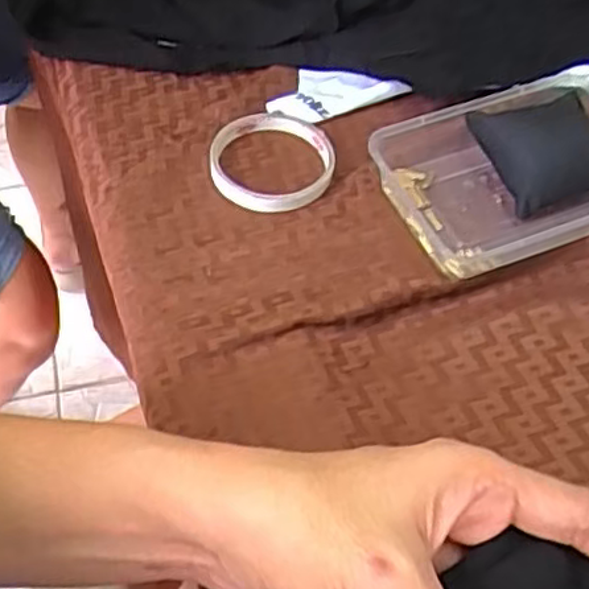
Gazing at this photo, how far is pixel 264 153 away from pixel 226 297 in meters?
0.13

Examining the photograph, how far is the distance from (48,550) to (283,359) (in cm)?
21.6

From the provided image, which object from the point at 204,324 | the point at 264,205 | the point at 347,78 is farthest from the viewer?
the point at 347,78

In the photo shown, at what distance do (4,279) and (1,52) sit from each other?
31.7cm

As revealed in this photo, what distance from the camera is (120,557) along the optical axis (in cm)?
27.1

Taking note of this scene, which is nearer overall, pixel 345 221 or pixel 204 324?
pixel 204 324

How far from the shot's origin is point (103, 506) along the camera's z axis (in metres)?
0.27

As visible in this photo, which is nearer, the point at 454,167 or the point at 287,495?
the point at 287,495

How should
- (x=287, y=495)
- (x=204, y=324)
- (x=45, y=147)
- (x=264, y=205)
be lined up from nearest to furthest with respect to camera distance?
(x=287, y=495)
(x=204, y=324)
(x=264, y=205)
(x=45, y=147)

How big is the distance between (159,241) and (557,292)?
0.26 metres

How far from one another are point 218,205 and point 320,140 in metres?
0.09

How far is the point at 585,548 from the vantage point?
265 mm

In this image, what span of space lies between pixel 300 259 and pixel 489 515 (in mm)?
269

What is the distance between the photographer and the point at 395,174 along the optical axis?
0.55m

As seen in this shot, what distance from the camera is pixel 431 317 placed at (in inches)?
20.03

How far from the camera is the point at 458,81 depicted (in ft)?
1.95

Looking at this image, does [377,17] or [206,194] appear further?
[377,17]

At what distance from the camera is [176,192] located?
529mm

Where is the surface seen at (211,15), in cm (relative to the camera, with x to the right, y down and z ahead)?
(-6.6, -22.3, 62.6)

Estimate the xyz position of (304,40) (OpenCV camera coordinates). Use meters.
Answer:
(0.008, -0.199, 0.620)

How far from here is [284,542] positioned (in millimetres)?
237

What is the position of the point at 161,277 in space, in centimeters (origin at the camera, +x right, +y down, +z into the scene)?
(-8.2, -1.0, 49.2)

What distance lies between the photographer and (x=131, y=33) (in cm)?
60.2
